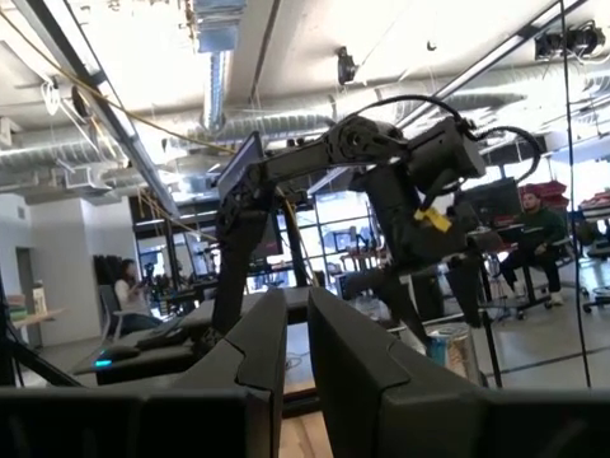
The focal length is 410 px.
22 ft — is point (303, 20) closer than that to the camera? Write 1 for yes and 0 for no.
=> 1
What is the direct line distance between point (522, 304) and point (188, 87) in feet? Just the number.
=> 13.2
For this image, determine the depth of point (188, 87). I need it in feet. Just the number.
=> 12.4
